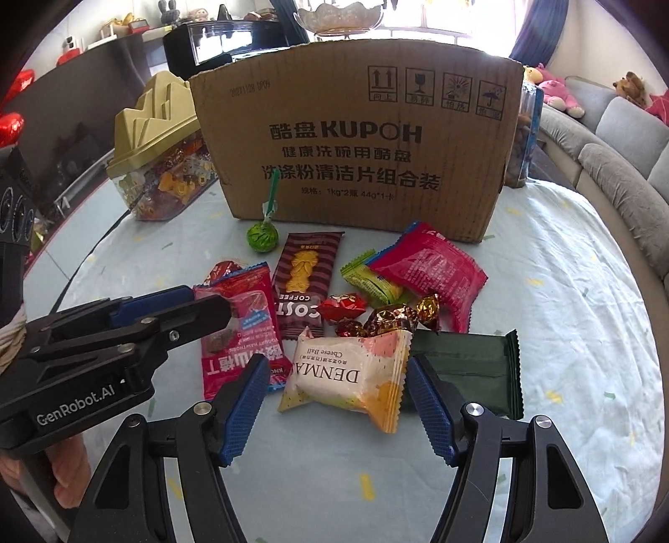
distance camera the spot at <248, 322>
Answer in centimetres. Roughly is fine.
It's about 14 cm away.

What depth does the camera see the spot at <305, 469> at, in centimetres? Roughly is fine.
Maybe 11 cm.

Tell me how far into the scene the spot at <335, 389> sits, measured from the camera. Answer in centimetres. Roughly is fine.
11 cm from the camera.

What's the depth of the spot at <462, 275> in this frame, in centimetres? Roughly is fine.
Maybe 14 cm.

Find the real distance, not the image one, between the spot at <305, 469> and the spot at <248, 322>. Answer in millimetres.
roughly 88 mm

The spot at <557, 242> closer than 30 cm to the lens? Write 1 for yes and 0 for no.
1

